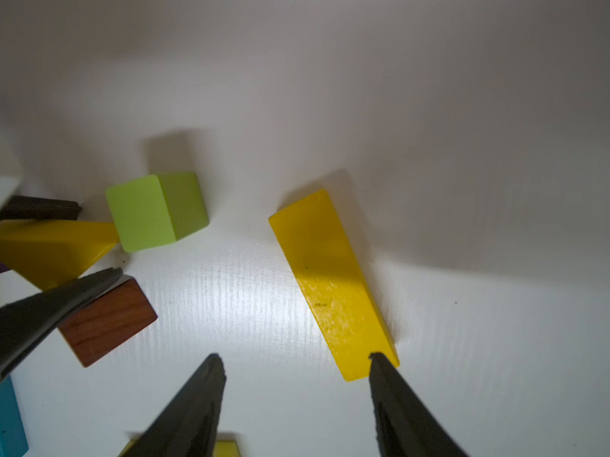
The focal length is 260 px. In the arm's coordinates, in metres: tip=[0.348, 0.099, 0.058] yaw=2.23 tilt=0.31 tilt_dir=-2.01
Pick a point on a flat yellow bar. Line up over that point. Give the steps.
Flat yellow bar: at (332, 285)
Where the gripper would land: (306, 301)
Offset right in the picture ≈ 0.014 m
Offset up in the picture ≈ 0.018 m
Picture right, in the arm's axes = (cos(yaw), sin(yaw)) = (cos(2.23), sin(2.23)) = (-0.612, 0.790)
Picture up, in the arm's axes = (-sin(yaw), cos(yaw)) = (-0.790, -0.612)
Move = offset right * picture right + offset up * picture up = 0.014 * (-0.612, 0.790) + 0.018 * (-0.790, -0.612) = (-0.023, 0.000) m
New position = tip + move = (0.348, 0.099) + (-0.023, 0.000) = (0.325, 0.099) m
Distance to move = sqrt((-0.023)^2 + 0.000^2) = 0.023 m
Lined up before moving (within 0.02 m)? 0.023 >= 0.02, so no
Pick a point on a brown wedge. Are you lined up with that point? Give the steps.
Brown wedge: at (109, 320)
Where the gripper would land: (306, 301)
Offset right in the picture ≈ -0.114 m
Offset up in the picture ≈ -0.013 m
Picture right, in the arm's axes = (cos(yaw), sin(yaw)) = (cos(2.23), sin(2.23)) = (-0.612, 0.790)
Picture up, in the arm's axes = (-sin(yaw), cos(yaw)) = (-0.790, -0.612)
Move = offset right * picture right + offset up * picture up = -0.114 * (-0.612, 0.790) + (-0.013) * (-0.790, -0.612) = (0.080, -0.082) m
New position = tip + move = (0.348, 0.099) + (0.080, -0.082) = (0.428, 0.017) m
Distance to move = sqrt(0.080^2 + (-0.082)^2) = 0.115 m
Lined up (within 0.02 m)? 0.115 >= 0.02, so no
